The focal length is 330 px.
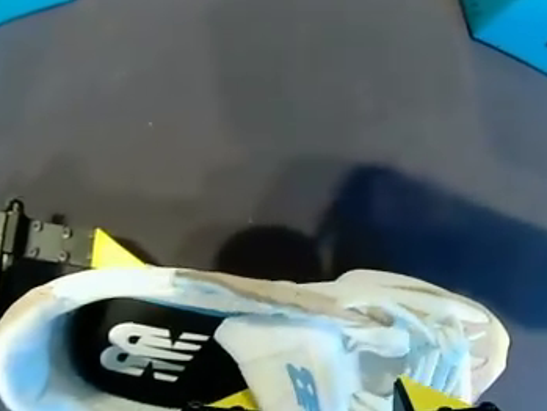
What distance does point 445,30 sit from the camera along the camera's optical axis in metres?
0.272

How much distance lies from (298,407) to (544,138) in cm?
36.2

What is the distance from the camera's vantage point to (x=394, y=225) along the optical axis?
0.227 m

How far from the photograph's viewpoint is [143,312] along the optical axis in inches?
6.26

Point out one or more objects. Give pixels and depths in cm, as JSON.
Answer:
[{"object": "raised tongue", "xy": [292, 391], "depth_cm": 9.3}]

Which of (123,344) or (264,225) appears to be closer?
(123,344)

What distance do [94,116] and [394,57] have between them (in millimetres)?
246

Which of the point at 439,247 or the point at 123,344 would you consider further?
the point at 439,247

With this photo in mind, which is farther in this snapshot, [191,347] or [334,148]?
[334,148]

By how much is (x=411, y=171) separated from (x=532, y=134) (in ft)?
0.560

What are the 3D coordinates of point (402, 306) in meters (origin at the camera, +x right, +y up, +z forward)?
(0.053, -0.042, 0.124)

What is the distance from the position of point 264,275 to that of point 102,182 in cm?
13.2

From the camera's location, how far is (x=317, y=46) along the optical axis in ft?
0.816

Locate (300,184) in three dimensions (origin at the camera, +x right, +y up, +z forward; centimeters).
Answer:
(1.8, 1.4, 22.5)

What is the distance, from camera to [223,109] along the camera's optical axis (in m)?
0.230

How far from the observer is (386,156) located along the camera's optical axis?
0.236 metres

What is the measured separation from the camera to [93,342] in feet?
0.491

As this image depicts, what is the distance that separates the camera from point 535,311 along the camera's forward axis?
0.744ft
